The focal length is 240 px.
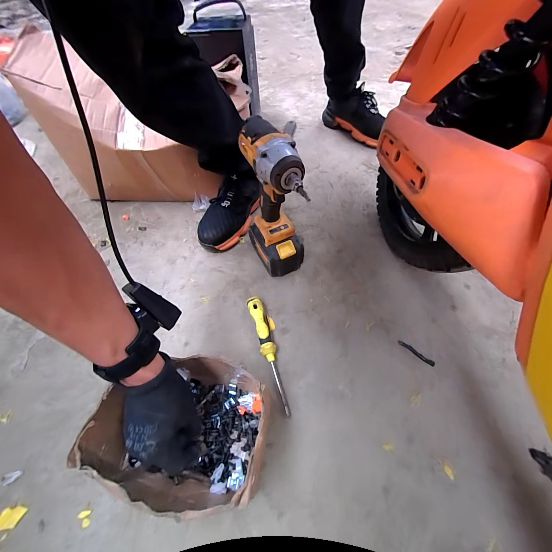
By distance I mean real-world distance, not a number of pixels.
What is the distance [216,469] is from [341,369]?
229 mm

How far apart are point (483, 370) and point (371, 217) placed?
0.375m

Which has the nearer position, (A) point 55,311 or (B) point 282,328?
(A) point 55,311

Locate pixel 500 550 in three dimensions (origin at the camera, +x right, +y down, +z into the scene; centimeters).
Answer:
(26.1, 31.9, 28.5)

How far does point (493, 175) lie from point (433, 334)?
293 millimetres

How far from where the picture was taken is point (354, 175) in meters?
0.707

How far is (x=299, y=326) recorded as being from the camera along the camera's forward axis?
0.452 meters

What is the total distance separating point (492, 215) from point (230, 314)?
1.313ft

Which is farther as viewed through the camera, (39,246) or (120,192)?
(120,192)

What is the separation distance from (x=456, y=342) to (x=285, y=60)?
4.909ft

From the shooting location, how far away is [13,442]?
369mm

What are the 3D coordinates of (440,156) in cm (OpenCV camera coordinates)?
(17.7, -12.8, 26.2)

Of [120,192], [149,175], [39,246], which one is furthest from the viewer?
[120,192]

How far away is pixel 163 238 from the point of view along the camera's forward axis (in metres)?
0.602

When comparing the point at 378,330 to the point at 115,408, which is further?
the point at 378,330

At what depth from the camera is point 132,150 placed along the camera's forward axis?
0.511m

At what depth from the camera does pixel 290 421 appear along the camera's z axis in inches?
14.52

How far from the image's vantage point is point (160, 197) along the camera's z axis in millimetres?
655

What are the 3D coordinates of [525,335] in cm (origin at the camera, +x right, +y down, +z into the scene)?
(20.8, 4.9, 20.4)

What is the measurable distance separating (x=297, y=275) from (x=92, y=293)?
362 millimetres

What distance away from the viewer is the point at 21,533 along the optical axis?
31.6 centimetres

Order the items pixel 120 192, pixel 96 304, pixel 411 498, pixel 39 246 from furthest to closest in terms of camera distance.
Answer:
1. pixel 120 192
2. pixel 411 498
3. pixel 96 304
4. pixel 39 246

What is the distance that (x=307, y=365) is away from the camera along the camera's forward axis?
41.6 centimetres
